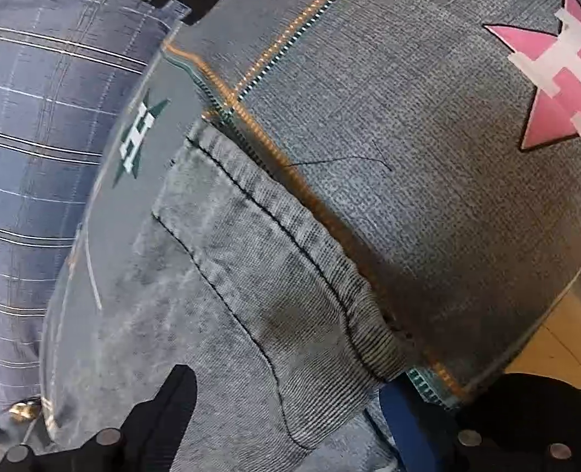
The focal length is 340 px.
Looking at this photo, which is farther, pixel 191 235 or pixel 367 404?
pixel 191 235

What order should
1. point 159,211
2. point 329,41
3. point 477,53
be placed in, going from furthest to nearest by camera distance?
1. point 159,211
2. point 329,41
3. point 477,53

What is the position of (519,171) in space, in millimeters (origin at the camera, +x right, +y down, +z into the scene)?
(92, -29, 112)

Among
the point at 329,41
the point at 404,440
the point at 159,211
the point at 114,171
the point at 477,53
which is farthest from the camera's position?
the point at 114,171

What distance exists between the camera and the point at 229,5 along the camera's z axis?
0.231m

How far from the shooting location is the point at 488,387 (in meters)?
0.118

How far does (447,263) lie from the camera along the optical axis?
0.125 meters

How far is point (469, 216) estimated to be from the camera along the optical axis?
121 millimetres

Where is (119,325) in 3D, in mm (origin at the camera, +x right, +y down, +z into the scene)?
(-136, 68, 236)

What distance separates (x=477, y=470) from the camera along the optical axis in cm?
5.5

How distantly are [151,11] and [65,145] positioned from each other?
224mm

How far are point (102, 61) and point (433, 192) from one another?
449 millimetres

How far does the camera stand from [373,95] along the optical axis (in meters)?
0.145

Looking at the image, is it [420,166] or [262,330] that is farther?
[262,330]

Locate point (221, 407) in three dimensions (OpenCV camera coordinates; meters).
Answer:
(-0.038, 0.094, 0.166)

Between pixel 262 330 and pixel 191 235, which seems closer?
pixel 262 330

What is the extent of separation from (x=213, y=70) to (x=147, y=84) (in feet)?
0.432

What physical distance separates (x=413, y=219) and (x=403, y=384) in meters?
0.066

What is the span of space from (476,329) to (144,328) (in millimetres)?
199

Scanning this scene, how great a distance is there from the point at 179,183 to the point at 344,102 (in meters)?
0.104

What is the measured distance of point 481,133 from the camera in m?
0.120

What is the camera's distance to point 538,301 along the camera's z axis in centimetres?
10.8

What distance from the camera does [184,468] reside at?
0.181 meters
